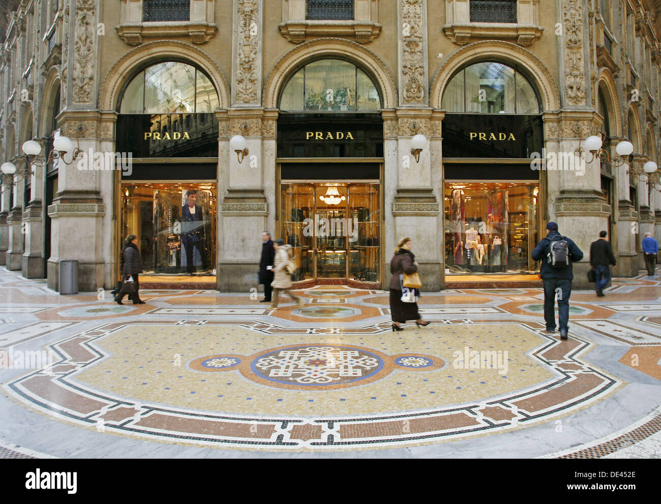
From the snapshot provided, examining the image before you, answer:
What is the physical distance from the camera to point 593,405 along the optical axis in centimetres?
406

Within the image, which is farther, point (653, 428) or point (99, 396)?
point (99, 396)

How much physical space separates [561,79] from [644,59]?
1542 cm

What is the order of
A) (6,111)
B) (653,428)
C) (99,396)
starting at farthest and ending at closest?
(6,111)
(99,396)
(653,428)

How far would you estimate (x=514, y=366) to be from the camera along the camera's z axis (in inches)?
212

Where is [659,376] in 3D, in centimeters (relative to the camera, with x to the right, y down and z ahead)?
(392, 149, 491)

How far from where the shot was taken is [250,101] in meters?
13.4

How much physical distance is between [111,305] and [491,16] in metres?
15.0

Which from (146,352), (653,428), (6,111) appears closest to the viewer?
(653,428)

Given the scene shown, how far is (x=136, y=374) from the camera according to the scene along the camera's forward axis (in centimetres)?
506

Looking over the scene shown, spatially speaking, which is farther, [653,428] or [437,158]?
[437,158]

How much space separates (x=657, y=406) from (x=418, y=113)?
1108cm

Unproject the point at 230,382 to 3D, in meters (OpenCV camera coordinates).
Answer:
(-1.16, 1.51, 4.77)

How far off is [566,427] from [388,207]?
1046 centimetres

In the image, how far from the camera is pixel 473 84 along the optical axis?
1426 cm

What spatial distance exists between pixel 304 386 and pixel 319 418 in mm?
881

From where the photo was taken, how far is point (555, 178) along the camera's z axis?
13.9 meters

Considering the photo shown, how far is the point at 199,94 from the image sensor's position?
46.1 ft

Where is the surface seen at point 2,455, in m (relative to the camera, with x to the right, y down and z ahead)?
(-2.46, 1.53, 3.09)

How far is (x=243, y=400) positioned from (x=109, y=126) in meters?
13.0

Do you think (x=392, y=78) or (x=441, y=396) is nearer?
(x=441, y=396)

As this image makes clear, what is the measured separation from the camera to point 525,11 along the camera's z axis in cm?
1398

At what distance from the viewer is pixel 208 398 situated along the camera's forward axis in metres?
4.27
